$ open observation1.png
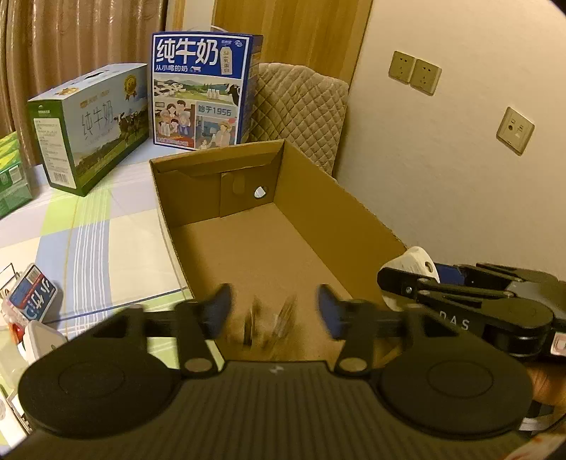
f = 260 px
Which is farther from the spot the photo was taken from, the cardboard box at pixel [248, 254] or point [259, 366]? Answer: cardboard box at pixel [248, 254]
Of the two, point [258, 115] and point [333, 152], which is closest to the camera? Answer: point [258, 115]
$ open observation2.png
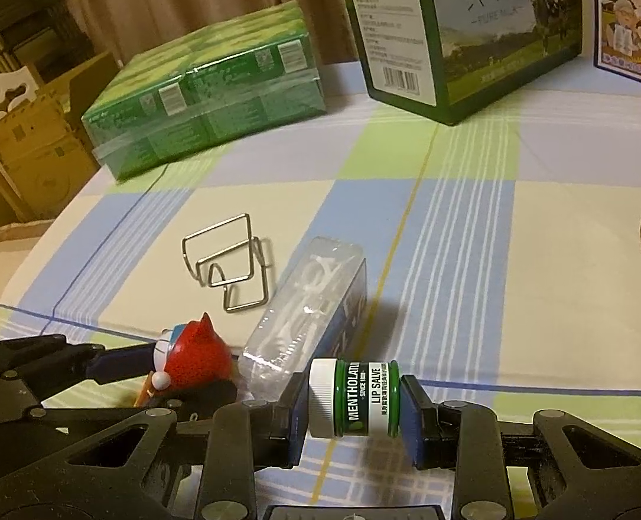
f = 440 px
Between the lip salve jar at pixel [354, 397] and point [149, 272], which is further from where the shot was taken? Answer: point [149, 272]
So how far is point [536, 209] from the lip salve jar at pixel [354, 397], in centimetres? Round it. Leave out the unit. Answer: 22
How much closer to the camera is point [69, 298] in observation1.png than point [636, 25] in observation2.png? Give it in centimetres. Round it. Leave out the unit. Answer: 6
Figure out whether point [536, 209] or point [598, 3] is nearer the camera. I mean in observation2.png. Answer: point [536, 209]
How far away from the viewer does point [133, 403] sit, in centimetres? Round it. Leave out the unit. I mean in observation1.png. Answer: 4
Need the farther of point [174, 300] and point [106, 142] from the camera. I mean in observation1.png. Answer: point [106, 142]
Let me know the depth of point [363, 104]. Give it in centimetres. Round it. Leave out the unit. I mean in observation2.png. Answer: 46
